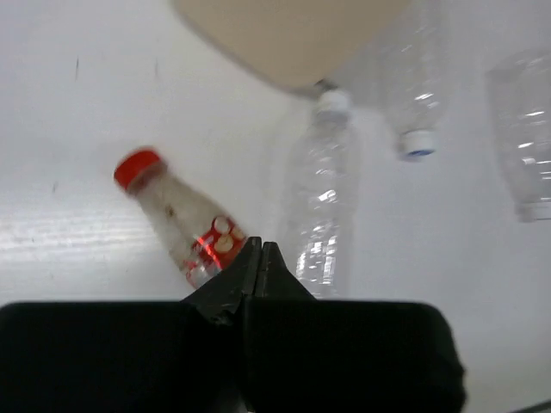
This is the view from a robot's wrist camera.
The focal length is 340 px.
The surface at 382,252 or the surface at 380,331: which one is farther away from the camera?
The surface at 382,252.
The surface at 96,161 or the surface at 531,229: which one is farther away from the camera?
The surface at 531,229.
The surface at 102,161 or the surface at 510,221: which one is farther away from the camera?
The surface at 510,221.
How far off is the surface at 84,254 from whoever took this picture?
Approx. 260mm.
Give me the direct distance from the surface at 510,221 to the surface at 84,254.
Approx. 463mm.
